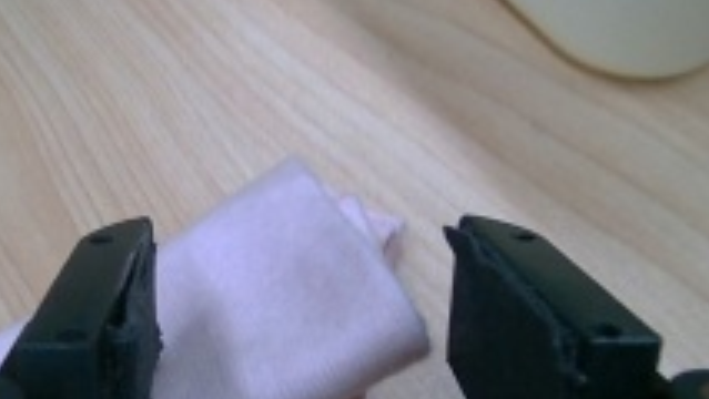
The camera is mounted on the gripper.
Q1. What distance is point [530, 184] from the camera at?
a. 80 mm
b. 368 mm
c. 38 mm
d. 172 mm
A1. d. 172 mm

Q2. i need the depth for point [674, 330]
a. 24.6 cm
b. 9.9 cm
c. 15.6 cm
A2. c. 15.6 cm

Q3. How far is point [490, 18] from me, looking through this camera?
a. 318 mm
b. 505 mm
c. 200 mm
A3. c. 200 mm

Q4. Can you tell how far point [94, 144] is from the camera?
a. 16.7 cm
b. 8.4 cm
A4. a. 16.7 cm

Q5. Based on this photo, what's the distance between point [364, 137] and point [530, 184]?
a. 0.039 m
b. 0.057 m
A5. a. 0.039 m

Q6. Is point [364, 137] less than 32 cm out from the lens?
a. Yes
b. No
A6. a. Yes

